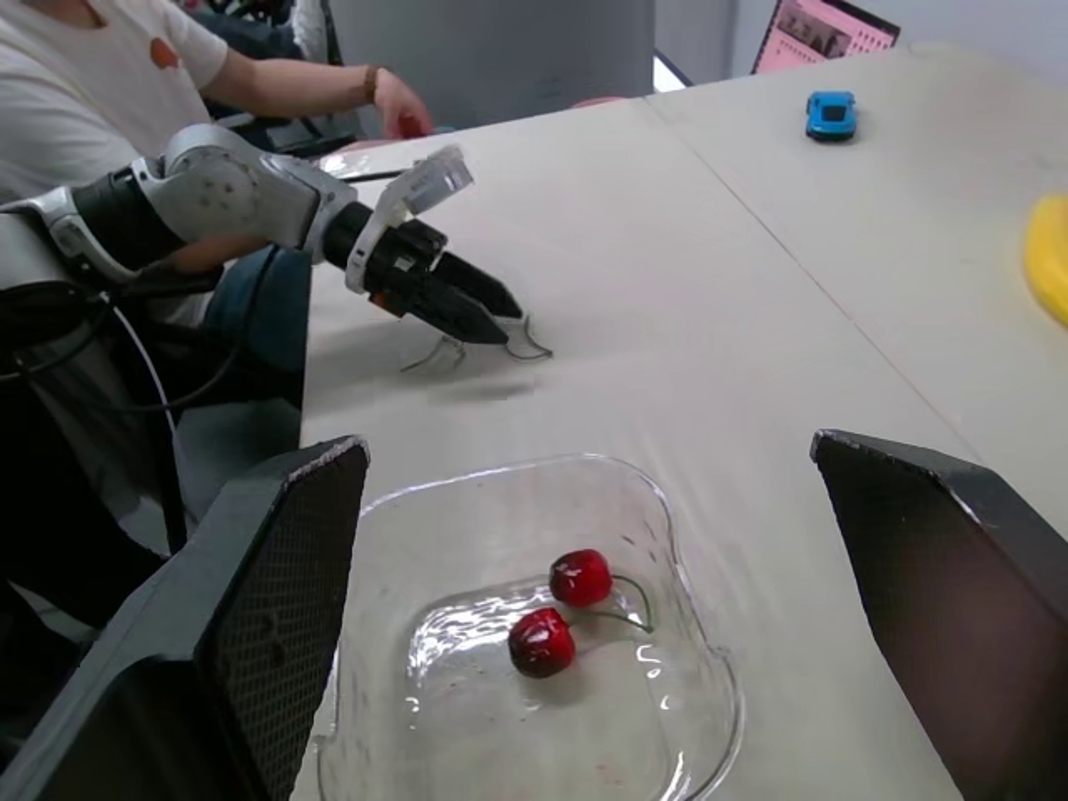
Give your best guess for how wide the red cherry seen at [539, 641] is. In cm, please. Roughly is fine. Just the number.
3
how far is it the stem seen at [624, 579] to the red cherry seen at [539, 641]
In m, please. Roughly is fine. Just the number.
0.06
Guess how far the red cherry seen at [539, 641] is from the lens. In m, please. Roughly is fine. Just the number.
0.29
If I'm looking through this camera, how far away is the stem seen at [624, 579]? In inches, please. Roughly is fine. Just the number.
13
